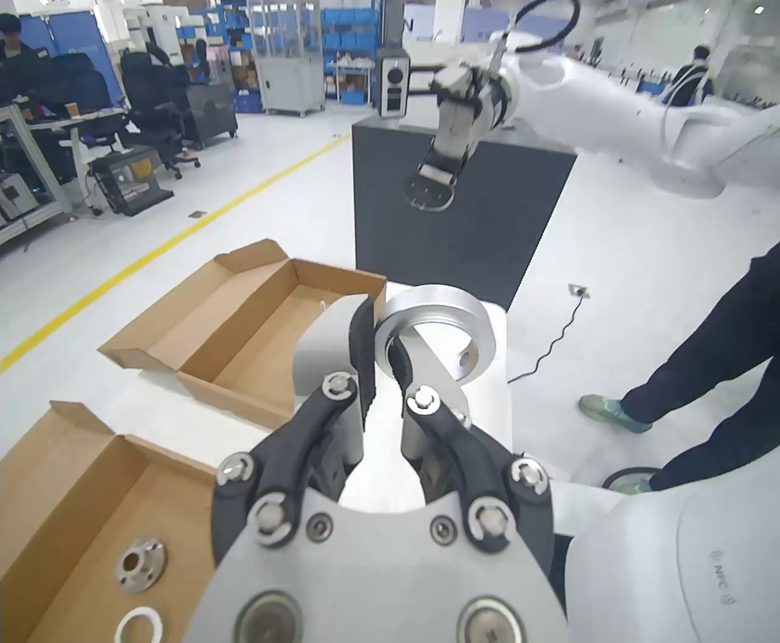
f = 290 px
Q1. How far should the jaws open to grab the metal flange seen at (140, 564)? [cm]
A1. 5.8cm

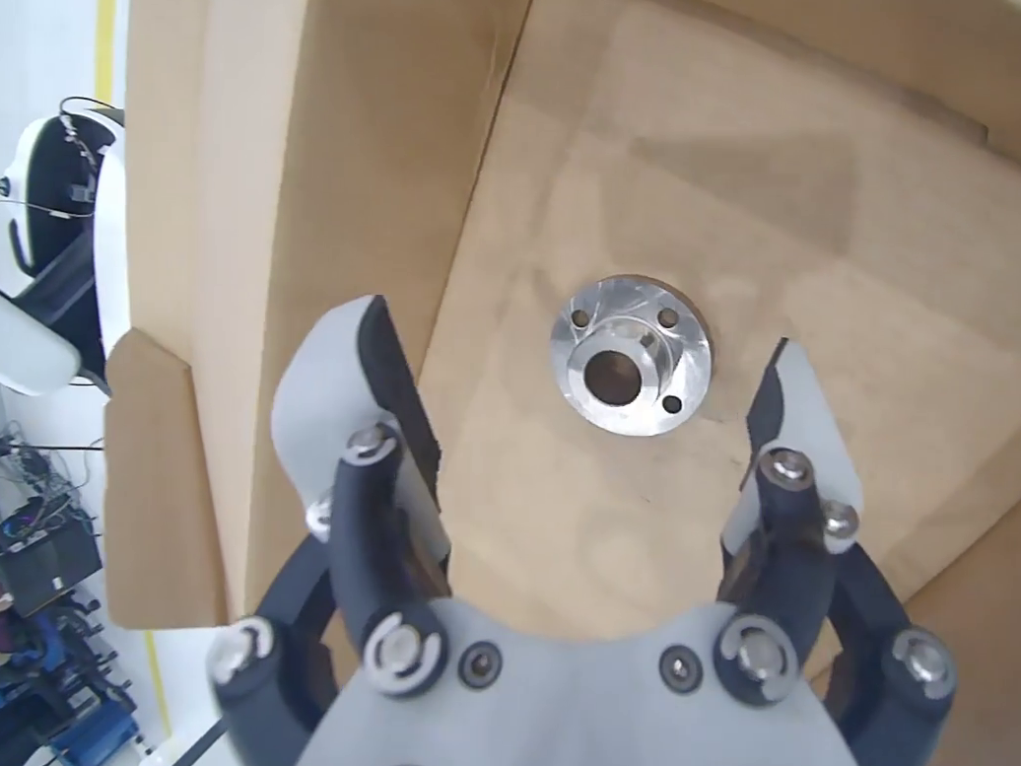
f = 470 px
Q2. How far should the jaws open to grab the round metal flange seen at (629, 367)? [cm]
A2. 5.5cm

